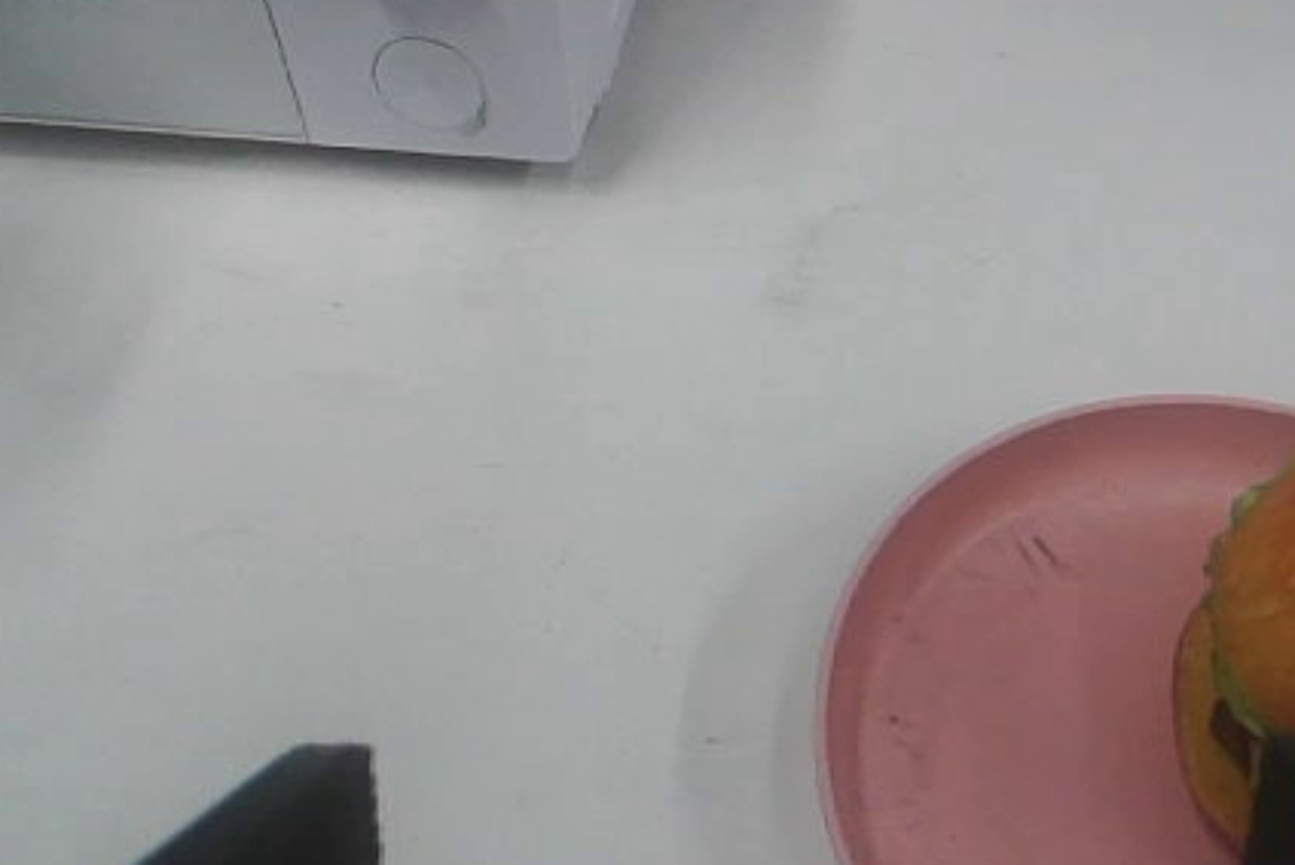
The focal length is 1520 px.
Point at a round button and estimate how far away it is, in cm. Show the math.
Pixel: (426, 80)
Endpoints: (377, 84), (481, 84)
Size in pixels = 481 - 377 = 104 px
True size: about 3.5 cm
Distance from the camera = focal length * true size / size in pixels = 1520 * 3.5 / 104 = 51.2 cm
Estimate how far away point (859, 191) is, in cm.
54.7
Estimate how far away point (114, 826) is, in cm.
38.6
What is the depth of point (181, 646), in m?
0.42
